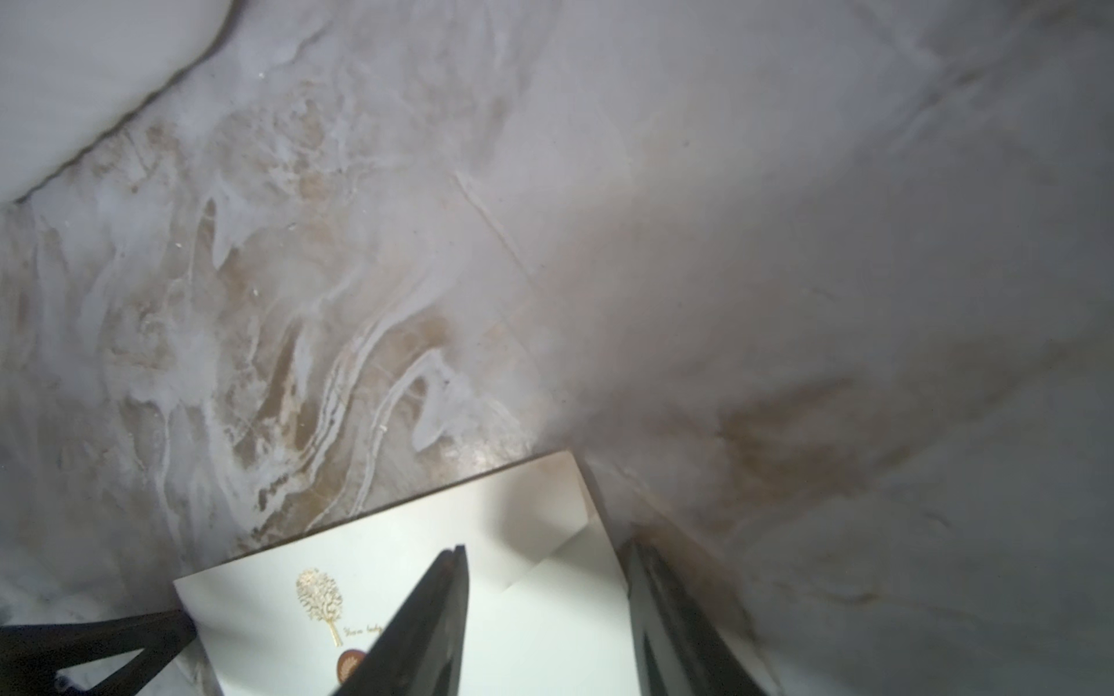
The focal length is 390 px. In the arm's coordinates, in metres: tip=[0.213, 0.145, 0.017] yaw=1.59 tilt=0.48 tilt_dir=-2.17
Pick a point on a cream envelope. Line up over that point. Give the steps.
Cream envelope: at (311, 595)
Where the gripper would land: (560, 550)
Error right in the image: about -0.096 m
Error up in the image: about -0.045 m
Image right, in the arm's axes = (cos(yaw), sin(yaw)) = (cos(1.59), sin(1.59)) = (-0.019, 1.000)
Image up, in the arm's axes = (-sin(yaw), cos(yaw)) = (-1.000, -0.019)
Move = error right * image right + error up * image up = -0.096 * (-0.019, 1.000) + (-0.045) * (-1.000, -0.019) = (0.047, -0.095) m
Target = tip + move = (0.213, 0.145) + (0.047, -0.095) = (0.260, 0.050) m
Length of the move = sqrt(0.047^2 + (-0.095)^2) = 0.106 m
Lined up before moving (within 0.02 m)? 0.106 >= 0.02, so no
